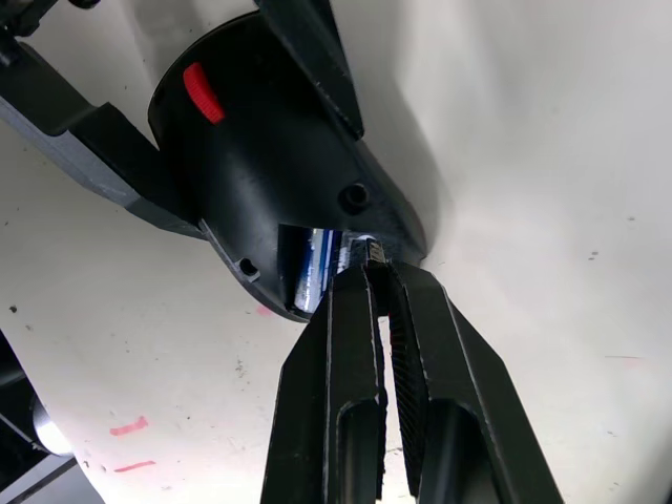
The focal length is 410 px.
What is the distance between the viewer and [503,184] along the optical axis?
13.5 centimetres

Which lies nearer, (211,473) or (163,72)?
(163,72)

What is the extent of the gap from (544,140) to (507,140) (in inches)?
0.44

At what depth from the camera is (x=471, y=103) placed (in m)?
0.130

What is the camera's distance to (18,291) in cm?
18.3

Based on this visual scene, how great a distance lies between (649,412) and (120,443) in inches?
9.10

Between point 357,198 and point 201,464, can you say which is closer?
point 357,198

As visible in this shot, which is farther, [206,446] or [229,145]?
[206,446]

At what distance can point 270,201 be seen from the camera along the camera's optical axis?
12.2 centimetres

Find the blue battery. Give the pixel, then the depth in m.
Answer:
(318,264), 0.130 m

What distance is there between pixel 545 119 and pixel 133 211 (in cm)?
13.1

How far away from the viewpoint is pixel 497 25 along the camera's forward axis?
0.401 feet

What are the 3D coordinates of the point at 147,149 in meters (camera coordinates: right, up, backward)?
(-0.058, 0.030, -0.127)

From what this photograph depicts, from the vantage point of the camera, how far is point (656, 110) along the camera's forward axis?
122 mm

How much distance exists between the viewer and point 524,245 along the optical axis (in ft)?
0.455

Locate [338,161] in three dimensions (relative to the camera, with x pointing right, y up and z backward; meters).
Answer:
(0.002, 0.025, -0.118)

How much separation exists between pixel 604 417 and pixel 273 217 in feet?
0.476

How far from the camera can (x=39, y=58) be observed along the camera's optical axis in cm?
11.5
